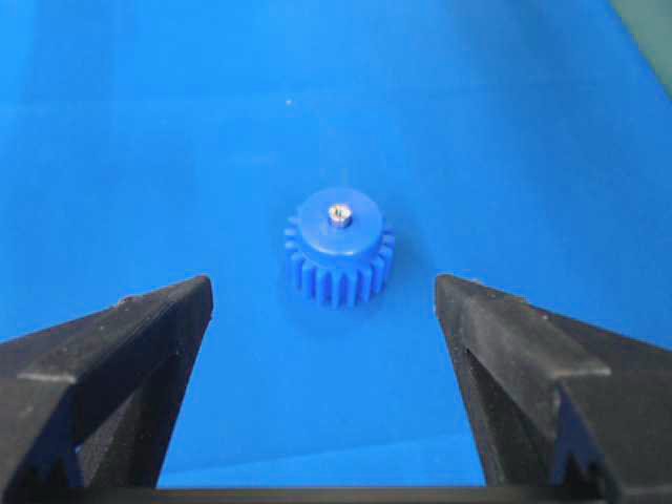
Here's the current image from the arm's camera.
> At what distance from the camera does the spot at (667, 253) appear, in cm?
about 43.9 cm
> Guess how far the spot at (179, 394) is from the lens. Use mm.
about 134 mm
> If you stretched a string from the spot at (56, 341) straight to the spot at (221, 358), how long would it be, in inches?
about 11.1 in
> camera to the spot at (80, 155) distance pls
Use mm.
about 472 mm
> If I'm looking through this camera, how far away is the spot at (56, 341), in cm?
about 10.6 cm
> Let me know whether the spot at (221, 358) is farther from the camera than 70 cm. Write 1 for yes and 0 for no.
0
